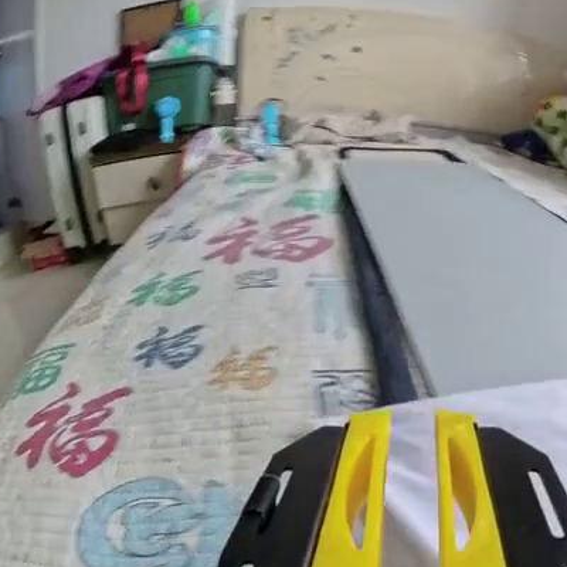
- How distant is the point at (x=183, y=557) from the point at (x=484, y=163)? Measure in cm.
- 267.9 centimeters
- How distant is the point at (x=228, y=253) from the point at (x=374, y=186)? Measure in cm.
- 79.6 centimeters
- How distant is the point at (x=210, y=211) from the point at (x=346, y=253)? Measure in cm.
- 67.6 centimeters
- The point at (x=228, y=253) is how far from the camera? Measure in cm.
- 124.6 centimeters
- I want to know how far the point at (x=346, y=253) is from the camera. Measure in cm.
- 117.9 centimeters
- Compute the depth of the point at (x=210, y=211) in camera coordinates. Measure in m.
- 1.626 meters
